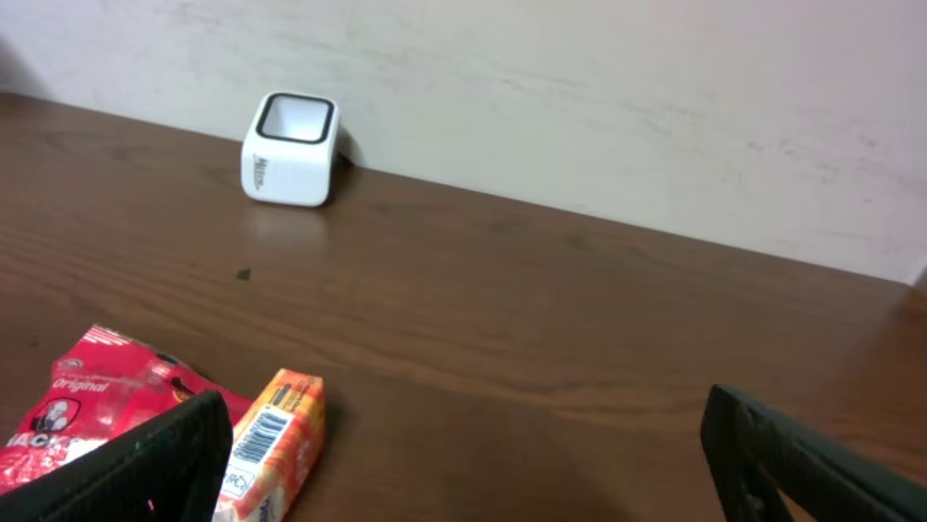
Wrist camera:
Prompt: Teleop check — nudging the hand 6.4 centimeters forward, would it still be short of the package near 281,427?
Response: yes

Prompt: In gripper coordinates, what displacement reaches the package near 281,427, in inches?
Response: left: 3.2; down: 3.4; forward: 3.6

